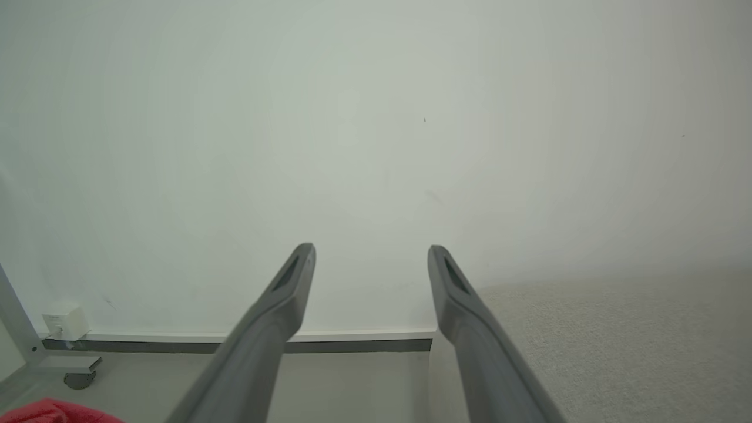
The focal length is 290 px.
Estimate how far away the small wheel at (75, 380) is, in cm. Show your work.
Real size ~ 7.2 cm
Opposite edges: (64, 382), (93, 379)
Apparent size = sqrt((93 - 64)**2 + (382 - 379)**2) = 29 px
Distance = focal length * real size / apparent size = 290 * 7.2 / 29 = 72.0 cm
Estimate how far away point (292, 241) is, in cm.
68.7
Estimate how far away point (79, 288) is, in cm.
76.3
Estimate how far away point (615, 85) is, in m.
0.53
